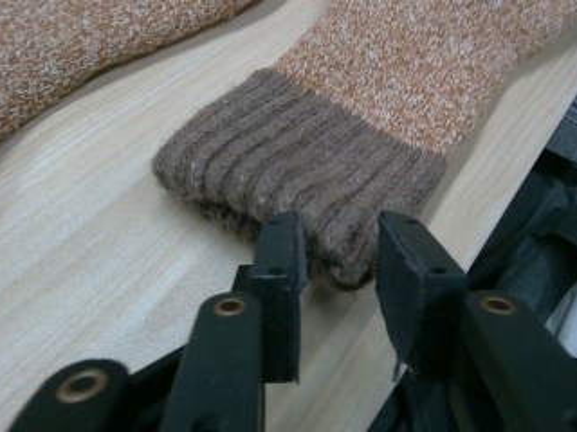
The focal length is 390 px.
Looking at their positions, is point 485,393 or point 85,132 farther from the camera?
point 85,132

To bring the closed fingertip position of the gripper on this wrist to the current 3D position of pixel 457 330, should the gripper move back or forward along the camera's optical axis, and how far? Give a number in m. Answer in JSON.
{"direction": "back", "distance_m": 0.042}

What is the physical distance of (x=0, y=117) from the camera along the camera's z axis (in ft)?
0.47

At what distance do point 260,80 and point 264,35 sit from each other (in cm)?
4.5

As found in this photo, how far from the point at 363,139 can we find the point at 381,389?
0.08 m

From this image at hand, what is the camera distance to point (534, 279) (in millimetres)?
233

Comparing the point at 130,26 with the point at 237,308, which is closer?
the point at 237,308

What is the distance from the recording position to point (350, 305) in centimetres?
12.3

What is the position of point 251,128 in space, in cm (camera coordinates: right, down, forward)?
(-1.3, -3.1, 13.8)

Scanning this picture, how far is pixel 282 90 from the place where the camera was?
0.15 m

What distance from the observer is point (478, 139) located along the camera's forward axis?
16.2cm

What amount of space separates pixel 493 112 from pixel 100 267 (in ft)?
0.56

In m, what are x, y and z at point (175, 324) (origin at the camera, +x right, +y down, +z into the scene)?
(-0.034, 0.033, 0.119)

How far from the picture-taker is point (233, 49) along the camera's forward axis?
0.586 feet

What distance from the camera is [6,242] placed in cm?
12.9

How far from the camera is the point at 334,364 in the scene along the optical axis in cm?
11.4

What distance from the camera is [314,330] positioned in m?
0.12

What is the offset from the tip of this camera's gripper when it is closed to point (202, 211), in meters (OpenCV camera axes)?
(-0.045, -0.008, 0.024)

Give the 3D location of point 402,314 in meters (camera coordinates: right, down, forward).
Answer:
(0.023, 0.020, 0.078)

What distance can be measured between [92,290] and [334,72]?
0.390ft

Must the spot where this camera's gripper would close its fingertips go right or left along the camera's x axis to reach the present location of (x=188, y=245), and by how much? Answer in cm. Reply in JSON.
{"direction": "left", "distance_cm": 4.9}

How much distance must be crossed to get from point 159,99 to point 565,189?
1.017 feet

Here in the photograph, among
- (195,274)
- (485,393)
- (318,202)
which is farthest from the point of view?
(195,274)

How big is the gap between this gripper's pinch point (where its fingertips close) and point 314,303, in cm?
2.5

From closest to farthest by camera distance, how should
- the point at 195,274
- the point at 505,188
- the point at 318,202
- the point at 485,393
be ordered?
the point at 485,393 < the point at 318,202 < the point at 195,274 < the point at 505,188

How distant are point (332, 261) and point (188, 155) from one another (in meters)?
0.06
